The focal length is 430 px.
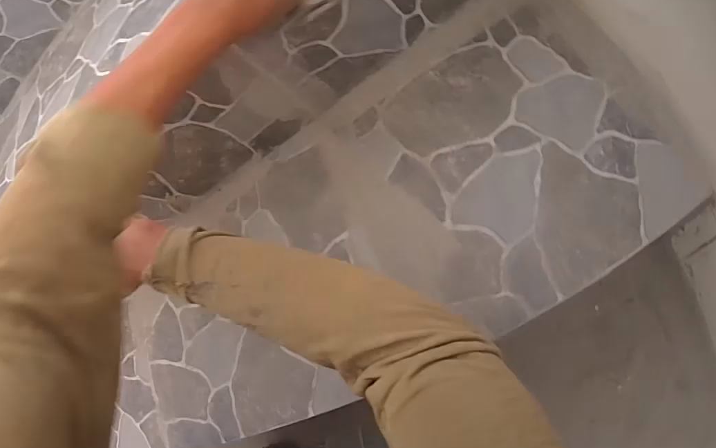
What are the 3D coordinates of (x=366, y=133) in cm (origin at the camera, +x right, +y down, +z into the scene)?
(1.2, -10.9, 51.7)

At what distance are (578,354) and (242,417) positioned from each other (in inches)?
18.70

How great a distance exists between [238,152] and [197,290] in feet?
0.891

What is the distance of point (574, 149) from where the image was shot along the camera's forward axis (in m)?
0.404

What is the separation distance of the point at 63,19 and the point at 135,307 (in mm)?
511

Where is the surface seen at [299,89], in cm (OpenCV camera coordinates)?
(-6.6, -15.9, 48.8)

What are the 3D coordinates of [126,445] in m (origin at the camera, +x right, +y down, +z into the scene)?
(-0.355, 0.368, 0.551)

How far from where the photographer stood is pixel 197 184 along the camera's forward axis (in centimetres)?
56.5

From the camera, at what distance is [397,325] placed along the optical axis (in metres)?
0.271

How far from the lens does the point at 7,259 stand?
6.99 inches

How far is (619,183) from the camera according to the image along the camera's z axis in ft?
1.246

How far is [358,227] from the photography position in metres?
0.495

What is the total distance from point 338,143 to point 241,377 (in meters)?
0.319

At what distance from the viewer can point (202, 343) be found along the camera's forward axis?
537 millimetres

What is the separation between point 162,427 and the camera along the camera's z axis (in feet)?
1.754

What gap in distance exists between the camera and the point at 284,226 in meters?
0.535
